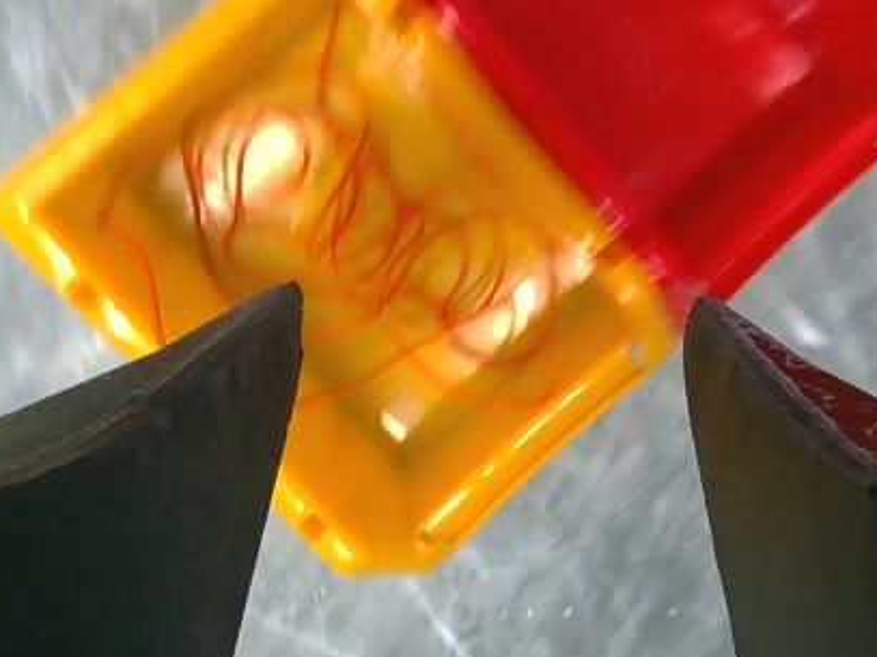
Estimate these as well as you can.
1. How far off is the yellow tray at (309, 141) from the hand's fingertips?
About 171 millimeters
